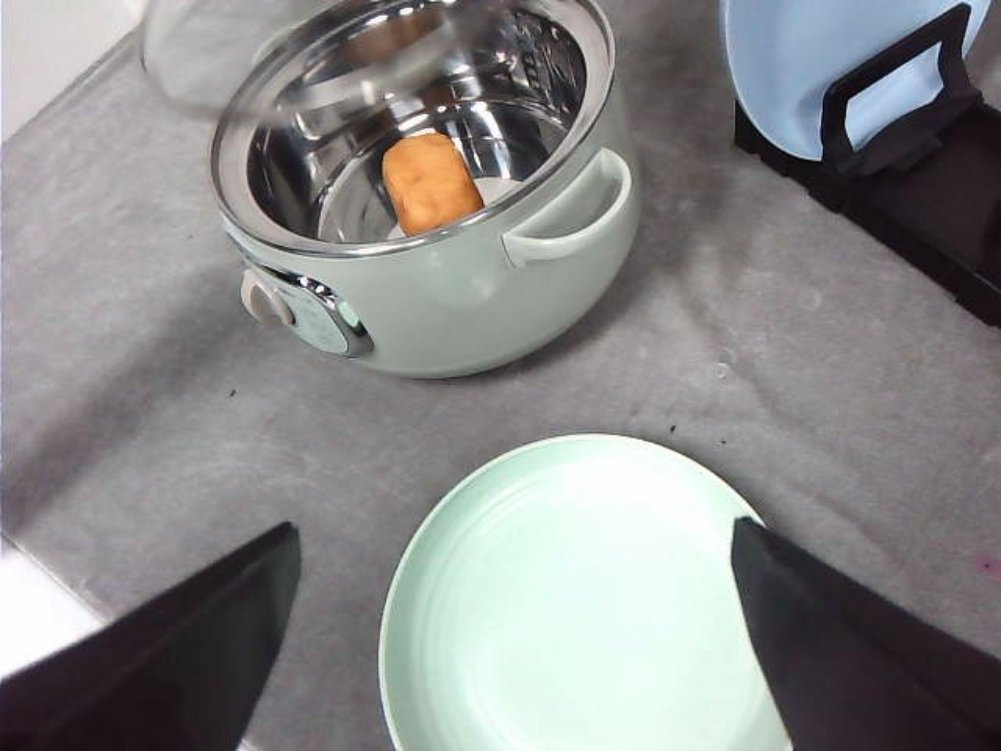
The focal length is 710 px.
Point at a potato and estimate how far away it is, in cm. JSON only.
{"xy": [434, 179], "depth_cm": 41.0}
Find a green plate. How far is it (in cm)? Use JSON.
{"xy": [579, 601], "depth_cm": 35.7}
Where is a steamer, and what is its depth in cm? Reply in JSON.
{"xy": [516, 282], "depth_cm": 36.6}
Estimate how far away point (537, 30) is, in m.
0.424
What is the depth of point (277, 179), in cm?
42.8
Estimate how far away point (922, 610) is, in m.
0.326
